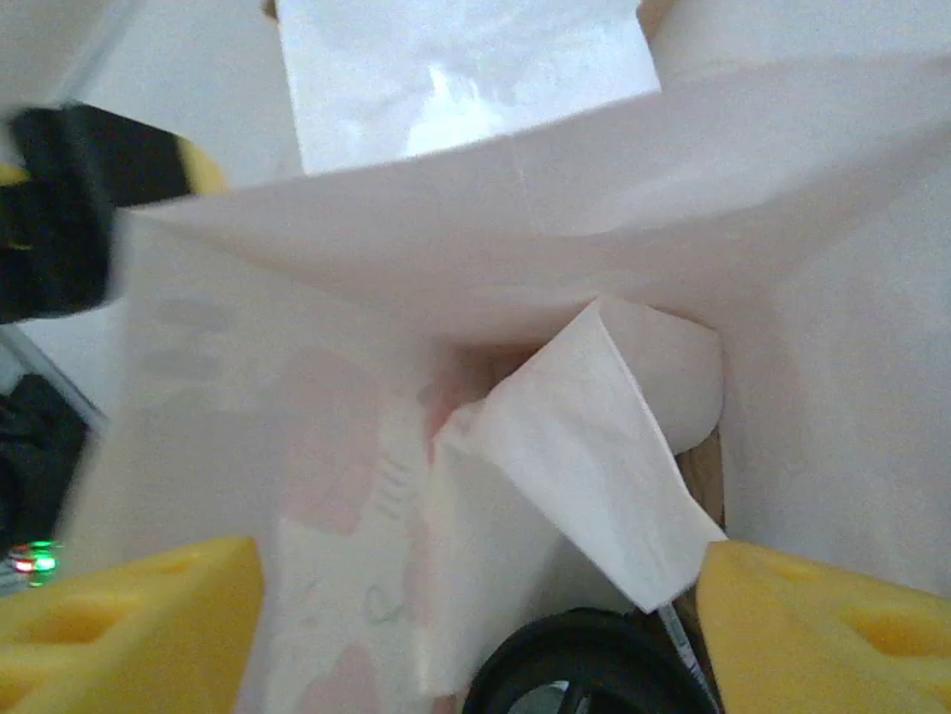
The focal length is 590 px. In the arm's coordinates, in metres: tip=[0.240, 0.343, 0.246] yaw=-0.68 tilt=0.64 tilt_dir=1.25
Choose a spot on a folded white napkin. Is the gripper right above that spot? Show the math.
Folded white napkin: pixel (572, 448)
Going straight down, the gripper lands at: (545, 509)
Offset right in the image ≈ 0.008 m
Offset up in the image ≈ 0.017 m
Image right, in the arm's axes = (cos(yaw), sin(yaw)) = (cos(-0.68), sin(-0.68)) = (0.778, -0.629)
Image up, in the arm's axes = (-sin(yaw), cos(yaw)) = (0.629, 0.778)
Move = offset right · image right + offset up · image up = 0.008 · (0.778, -0.629) + 0.017 · (0.629, 0.778) = (0.017, 0.008) m
New position = tip + move = (0.240, 0.343) + (0.017, 0.008) = (0.257, 0.351) m
Distance to move = √(0.017² + 0.008²) = 0.019 m
Lined up (within 0.02 m)? 0.019 < 0.02, so yes
